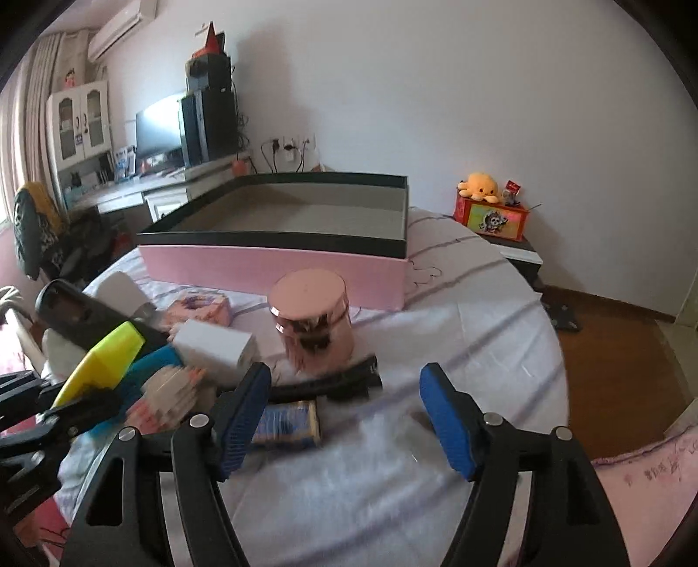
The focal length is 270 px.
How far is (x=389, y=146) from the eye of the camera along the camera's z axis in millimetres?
1117

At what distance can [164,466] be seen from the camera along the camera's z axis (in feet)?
0.184

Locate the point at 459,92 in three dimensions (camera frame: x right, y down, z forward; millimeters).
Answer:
(531, -944, 872)

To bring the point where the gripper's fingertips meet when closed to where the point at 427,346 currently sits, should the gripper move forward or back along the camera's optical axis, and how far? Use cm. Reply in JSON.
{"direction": "forward", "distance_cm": 4.3}

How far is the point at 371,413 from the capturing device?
13.4 centimetres

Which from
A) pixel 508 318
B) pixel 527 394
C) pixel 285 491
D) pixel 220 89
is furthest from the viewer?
pixel 220 89

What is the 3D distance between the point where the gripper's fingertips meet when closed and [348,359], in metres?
0.037

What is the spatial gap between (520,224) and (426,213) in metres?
0.932

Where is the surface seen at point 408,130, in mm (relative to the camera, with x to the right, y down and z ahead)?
(306, -785, 1050)

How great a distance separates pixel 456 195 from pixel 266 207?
43.35 inches

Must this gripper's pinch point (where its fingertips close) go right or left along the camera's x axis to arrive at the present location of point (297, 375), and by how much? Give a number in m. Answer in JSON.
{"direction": "left", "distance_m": 0.029}

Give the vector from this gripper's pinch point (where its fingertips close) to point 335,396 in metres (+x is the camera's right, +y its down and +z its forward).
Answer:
(-0.005, 0.015, 0.008)

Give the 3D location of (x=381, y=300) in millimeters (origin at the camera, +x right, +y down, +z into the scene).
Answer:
(29, 1, 202)

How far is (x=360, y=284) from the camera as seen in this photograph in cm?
19.7

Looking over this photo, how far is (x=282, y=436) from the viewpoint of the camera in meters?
0.115

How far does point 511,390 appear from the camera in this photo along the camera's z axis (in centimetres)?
13.8

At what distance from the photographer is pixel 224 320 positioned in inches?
7.13

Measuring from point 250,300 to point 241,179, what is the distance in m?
0.280

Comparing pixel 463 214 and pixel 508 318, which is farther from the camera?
pixel 463 214

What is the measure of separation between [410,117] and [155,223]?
3.913 ft

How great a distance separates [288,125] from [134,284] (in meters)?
1.292

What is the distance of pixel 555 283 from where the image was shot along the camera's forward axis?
1.291 m

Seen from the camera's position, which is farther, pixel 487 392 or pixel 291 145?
pixel 291 145

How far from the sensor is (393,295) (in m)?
0.198

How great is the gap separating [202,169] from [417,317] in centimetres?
113.6

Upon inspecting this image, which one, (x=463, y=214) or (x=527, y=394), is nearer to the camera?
(x=527, y=394)

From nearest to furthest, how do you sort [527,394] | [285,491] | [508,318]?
1. [285,491]
2. [527,394]
3. [508,318]
